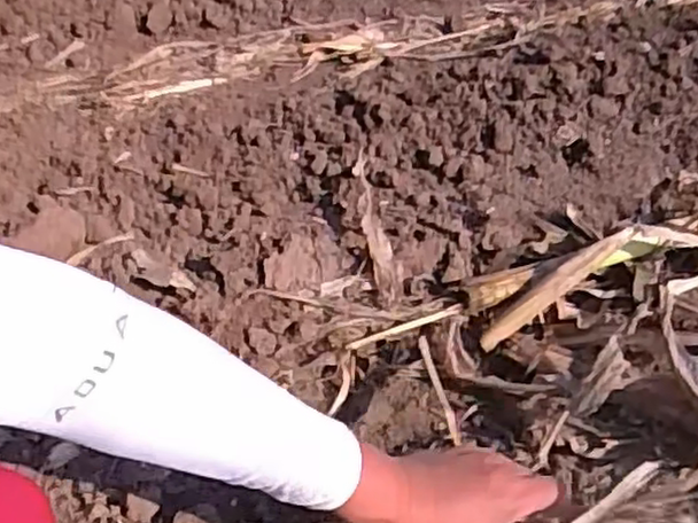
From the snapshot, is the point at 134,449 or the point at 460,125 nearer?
the point at 134,449

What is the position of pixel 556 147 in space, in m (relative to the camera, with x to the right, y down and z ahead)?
(0.281, -0.155, 1.077)

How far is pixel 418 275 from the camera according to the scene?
0.882 m

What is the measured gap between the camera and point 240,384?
415 mm

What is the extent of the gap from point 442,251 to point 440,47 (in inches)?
22.68

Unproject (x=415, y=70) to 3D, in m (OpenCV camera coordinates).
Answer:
(0.107, -0.311, 1.283)

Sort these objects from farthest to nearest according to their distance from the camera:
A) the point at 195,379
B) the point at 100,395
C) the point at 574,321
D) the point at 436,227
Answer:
the point at 436,227 → the point at 574,321 → the point at 195,379 → the point at 100,395

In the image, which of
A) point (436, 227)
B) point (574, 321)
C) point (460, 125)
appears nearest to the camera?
point (574, 321)

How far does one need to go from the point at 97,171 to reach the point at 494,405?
642 millimetres

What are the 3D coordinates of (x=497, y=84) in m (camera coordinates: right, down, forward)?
(0.224, -0.268, 1.194)

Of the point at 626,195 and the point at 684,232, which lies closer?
the point at 684,232

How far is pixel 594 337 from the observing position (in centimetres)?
81.0

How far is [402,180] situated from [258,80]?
0.432 m

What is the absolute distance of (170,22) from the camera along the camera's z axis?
4.925 feet

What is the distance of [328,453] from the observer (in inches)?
17.13

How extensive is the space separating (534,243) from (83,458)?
52.1 cm

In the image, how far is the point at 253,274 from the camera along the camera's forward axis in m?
0.852

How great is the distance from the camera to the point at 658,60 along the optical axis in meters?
1.253

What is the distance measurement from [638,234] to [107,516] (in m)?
0.590

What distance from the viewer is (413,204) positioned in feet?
3.222

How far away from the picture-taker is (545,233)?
3.018 feet

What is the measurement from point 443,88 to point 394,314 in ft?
1.684

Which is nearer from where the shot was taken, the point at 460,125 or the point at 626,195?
the point at 626,195
